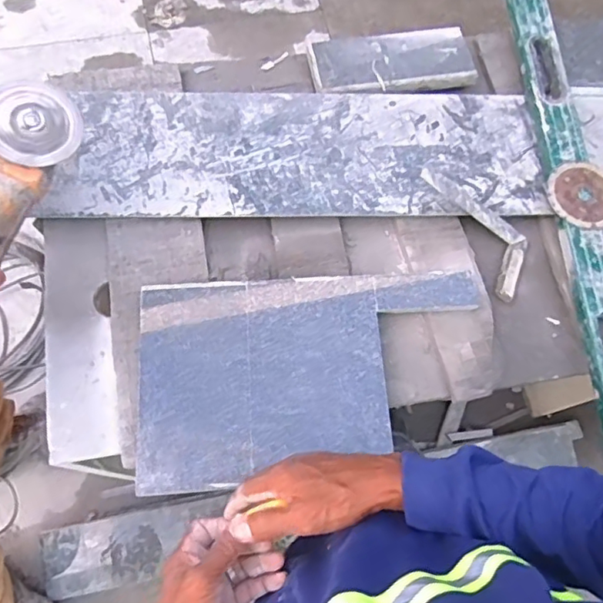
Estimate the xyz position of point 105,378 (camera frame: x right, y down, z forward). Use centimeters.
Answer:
(-25.1, 9.8, 71.0)

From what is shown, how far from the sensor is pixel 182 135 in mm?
795

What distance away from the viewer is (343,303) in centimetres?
72.1

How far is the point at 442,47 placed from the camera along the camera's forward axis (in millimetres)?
865

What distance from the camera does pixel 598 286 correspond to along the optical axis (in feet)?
2.39

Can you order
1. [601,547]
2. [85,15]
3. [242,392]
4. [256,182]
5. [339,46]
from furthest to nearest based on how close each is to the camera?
[85,15], [339,46], [256,182], [242,392], [601,547]

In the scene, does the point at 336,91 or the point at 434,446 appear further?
the point at 434,446

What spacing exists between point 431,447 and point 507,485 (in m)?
1.01

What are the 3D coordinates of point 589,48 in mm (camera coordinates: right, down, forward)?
(477, -420, 910)

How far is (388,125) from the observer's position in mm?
816

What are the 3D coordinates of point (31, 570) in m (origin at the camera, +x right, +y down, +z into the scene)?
(-0.613, 0.610, 1.269)

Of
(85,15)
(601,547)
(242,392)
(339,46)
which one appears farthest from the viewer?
(85,15)

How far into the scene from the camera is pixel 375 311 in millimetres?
719

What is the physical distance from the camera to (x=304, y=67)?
882mm

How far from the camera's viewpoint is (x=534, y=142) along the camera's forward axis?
31.94 inches

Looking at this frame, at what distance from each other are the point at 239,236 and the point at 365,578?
0.50 meters

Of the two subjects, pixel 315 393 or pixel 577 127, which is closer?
pixel 315 393

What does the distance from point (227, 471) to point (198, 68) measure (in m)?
0.62

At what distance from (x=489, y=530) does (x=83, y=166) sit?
0.67 metres

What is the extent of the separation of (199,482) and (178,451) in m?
0.04

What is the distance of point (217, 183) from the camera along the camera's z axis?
2.538ft

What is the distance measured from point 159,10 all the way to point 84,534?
161.2 centimetres

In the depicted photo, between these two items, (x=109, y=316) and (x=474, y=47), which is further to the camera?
(x=474, y=47)
